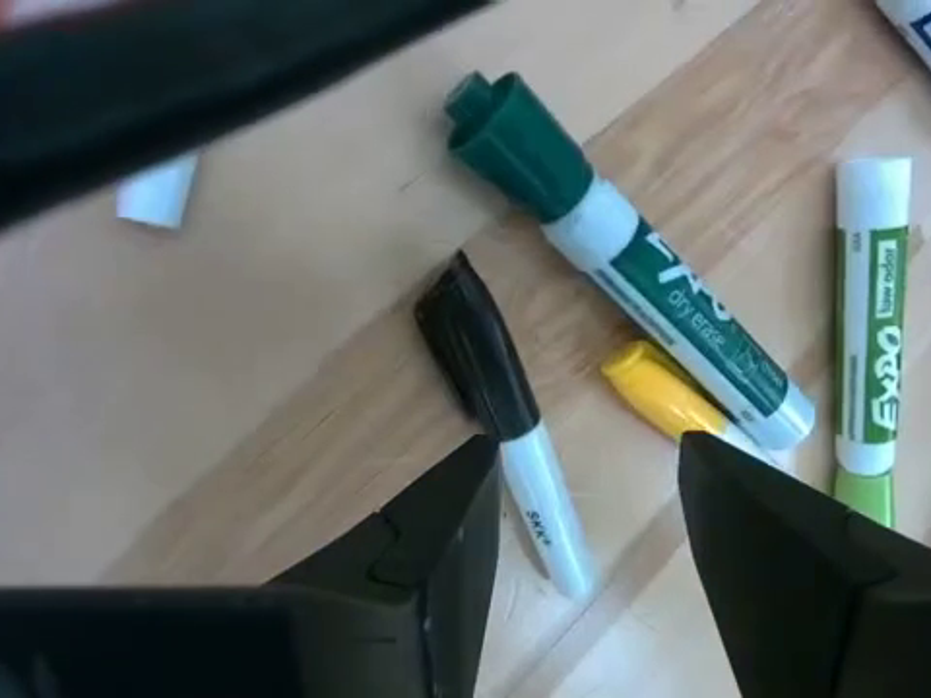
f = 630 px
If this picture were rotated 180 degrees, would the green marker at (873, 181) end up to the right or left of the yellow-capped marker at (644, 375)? Left.
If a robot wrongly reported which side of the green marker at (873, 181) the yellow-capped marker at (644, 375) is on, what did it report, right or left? Right.
